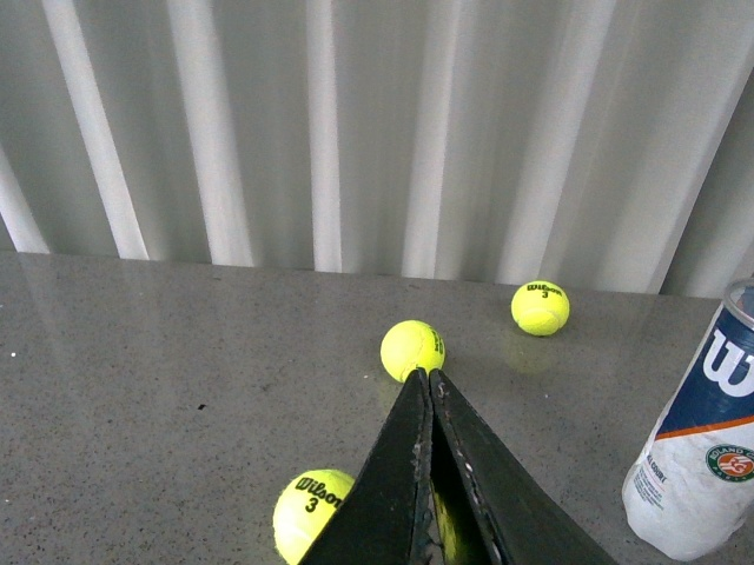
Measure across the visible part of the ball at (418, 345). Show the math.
True size ~ 6.4 cm
Opposite edges: (382, 359), (441, 337)
Apparent size = sqrt((441 - 382)**2 + (359 - 337)**2) = 63 px
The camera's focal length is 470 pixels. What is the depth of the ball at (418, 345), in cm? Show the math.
Depth = focal length * true size / apparent size = 470 * 6.4 / 63 = 47.7 cm
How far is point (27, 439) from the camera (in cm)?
41.4
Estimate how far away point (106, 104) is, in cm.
57.6
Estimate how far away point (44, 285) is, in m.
0.64
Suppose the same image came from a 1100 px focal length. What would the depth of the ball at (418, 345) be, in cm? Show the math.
Depth = focal length * true size / apparent size = 1100 * 6.4 / 63 = 111.7 cm
